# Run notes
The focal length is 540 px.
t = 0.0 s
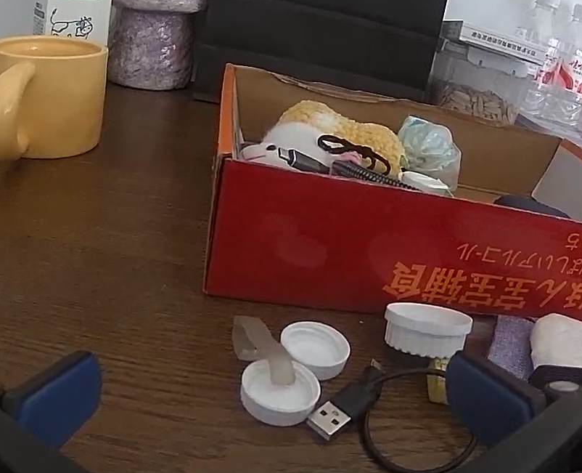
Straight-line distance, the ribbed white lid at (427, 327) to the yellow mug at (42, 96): 287 mm.
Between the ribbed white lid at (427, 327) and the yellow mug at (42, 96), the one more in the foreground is the ribbed white lid.
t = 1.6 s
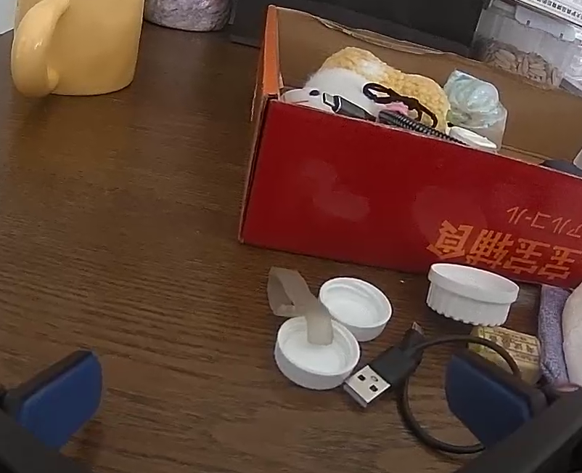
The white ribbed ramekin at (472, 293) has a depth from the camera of 216 mm.
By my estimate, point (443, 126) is 365 mm from the camera.
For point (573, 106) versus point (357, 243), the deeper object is point (573, 106).
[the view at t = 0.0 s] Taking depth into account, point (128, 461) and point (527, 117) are 608 mm apart.
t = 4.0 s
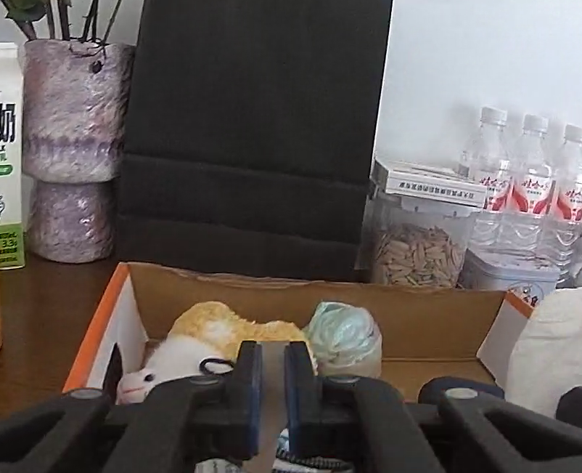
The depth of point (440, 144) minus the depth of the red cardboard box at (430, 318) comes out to 211 mm.
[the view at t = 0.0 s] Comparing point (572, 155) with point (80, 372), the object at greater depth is point (572, 155).
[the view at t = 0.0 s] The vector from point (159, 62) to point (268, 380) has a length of 474 mm.
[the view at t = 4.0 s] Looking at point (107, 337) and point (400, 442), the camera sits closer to point (400, 442).
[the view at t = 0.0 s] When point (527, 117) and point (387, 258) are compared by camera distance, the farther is point (527, 117).
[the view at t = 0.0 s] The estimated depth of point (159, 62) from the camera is 578 mm.
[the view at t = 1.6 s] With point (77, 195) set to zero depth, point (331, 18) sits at 292 mm.
